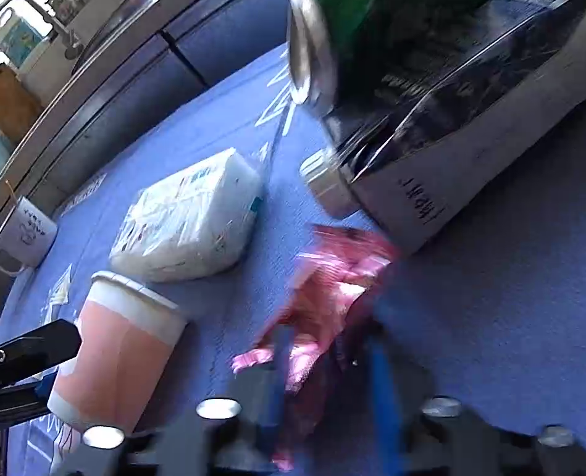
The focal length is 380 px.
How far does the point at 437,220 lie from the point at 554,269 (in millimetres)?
44

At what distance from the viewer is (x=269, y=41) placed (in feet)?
1.840

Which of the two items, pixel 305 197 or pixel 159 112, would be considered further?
pixel 159 112

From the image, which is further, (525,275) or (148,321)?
(148,321)

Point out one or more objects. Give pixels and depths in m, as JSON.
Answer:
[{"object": "green-and-silver can", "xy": [373, 7], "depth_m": 0.104}, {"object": "dark carton", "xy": [478, 100], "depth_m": 0.097}, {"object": "crumpled red foil wrapper", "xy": [324, 297], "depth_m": 0.112}]

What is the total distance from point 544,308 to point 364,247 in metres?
0.062

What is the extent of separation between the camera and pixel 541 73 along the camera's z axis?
95 millimetres

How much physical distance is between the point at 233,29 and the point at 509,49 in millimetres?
546

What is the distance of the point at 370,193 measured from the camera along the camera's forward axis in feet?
0.355

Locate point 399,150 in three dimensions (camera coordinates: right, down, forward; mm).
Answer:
(30, -25, 103)

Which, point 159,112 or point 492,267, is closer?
point 492,267

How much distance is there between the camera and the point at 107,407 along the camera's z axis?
0.157 meters

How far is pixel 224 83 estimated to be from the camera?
400 mm

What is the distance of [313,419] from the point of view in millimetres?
113

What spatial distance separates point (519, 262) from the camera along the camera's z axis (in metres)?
0.110

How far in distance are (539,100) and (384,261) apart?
3.04 inches

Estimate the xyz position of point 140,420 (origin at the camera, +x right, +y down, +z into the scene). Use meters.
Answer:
(-0.084, 0.096, 0.177)

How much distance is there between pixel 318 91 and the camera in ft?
0.410
